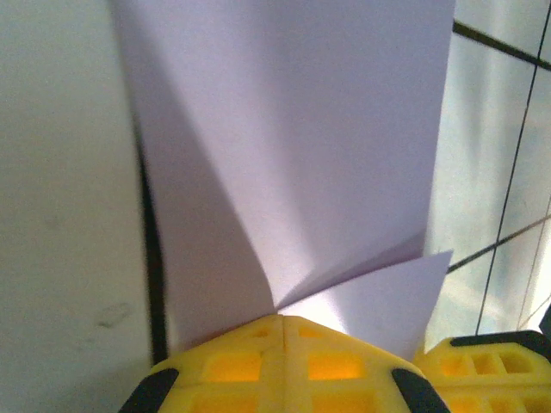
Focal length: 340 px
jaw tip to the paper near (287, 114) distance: 5.8 centimeters
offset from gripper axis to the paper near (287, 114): 0.2 centimeters to the right and 5.7 centimeters up
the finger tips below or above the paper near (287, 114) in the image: below
